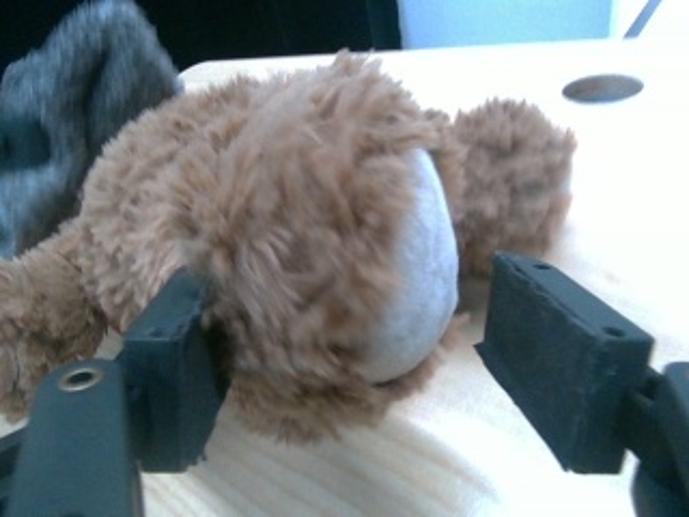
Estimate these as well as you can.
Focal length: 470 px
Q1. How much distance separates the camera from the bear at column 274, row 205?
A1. 0.084 m.

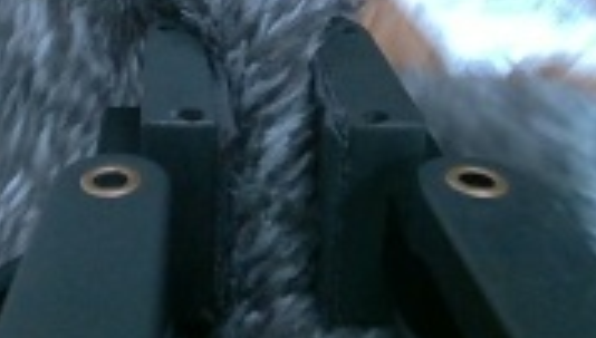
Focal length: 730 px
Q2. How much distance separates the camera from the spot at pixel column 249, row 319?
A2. 0.089 m.

